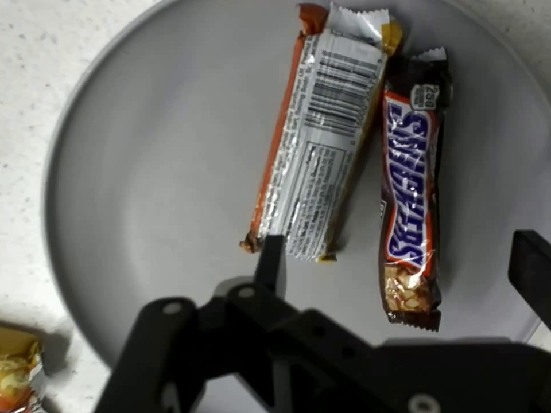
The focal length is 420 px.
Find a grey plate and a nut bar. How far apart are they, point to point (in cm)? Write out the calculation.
Grey plate: pixel (156, 164), depth ≈ 20.7 cm
Nut bar: pixel (416, 96), depth ≈ 17.5 cm
Offset across the image ≈ 12.4 cm
Depth offset = 20.7 - 17.5 = 3.2 cm
Total distance = sqrt(offset across the image^2 + depth offset^2) = sqrt(12.4^2 + 3.2^2) = 12.8 cm
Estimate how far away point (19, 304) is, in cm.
23.3
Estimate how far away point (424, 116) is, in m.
0.176
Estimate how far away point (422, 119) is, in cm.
17.6
